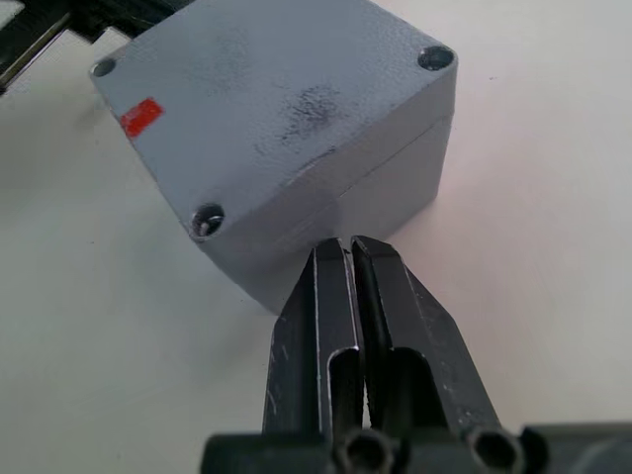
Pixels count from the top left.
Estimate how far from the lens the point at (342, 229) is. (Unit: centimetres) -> Approximately 10.1 cm
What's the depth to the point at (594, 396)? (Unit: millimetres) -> Approximately 101 mm
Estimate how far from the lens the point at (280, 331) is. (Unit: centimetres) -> Approximately 7.2 cm
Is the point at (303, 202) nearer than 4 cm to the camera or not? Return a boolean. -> False
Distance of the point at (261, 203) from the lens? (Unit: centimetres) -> Approximately 7.6 cm
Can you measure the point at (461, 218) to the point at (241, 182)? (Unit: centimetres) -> Approximately 8.1 cm
